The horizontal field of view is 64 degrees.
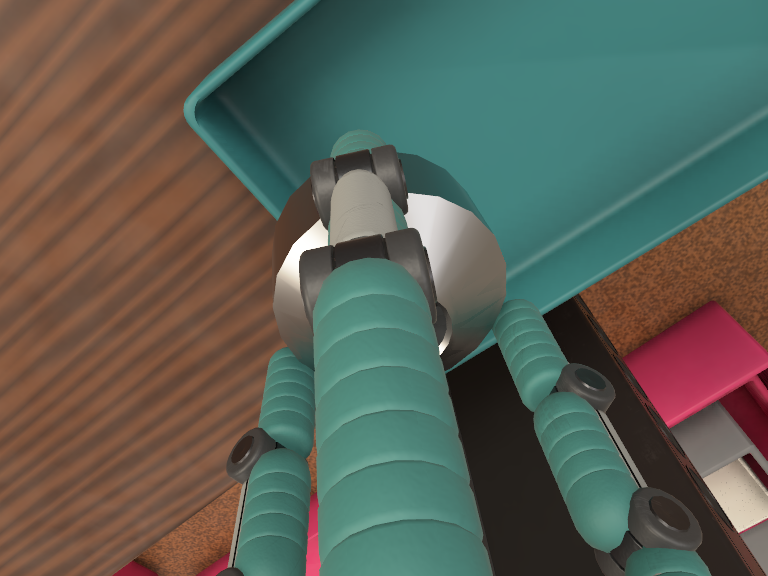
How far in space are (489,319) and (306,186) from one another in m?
0.069

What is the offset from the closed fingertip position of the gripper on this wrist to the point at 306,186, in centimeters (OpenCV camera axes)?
(-2.6, -3.7, 0.7)

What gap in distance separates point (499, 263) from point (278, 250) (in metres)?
0.064

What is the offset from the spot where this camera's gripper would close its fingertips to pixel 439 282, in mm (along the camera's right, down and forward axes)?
(12, -7, -13)

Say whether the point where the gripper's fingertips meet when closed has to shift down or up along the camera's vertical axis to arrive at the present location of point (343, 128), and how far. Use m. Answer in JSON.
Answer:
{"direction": "up", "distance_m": 0.090}

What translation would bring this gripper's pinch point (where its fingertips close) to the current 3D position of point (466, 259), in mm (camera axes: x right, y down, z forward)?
(20, -14, -8)

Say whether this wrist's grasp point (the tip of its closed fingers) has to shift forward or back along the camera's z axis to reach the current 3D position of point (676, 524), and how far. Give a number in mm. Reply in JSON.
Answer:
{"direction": "back", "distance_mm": 55}

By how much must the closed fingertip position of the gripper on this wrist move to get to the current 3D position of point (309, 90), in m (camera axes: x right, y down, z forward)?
(-0.041, -0.106, 0.134)

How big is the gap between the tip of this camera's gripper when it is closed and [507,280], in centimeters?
20.8

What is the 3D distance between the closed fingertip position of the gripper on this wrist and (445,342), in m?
0.018

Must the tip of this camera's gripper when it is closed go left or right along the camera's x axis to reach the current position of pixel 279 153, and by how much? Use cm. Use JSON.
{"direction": "left", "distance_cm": 5.9}

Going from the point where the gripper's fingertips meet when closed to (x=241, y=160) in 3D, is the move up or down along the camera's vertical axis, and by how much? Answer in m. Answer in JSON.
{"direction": "up", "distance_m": 0.066}

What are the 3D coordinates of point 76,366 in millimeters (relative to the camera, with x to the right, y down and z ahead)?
(-198, 50, 392)

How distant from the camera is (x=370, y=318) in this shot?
2.83 inches

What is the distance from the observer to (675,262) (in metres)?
1.276

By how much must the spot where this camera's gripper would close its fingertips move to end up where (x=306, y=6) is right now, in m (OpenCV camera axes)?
(-0.035, -0.121, 0.073)

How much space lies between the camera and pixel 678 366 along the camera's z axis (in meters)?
1.273

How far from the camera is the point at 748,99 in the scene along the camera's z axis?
32.7cm

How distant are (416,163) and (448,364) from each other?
6.3cm

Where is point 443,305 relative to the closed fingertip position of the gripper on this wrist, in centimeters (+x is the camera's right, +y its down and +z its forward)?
(1.3, -0.1, -1.3)
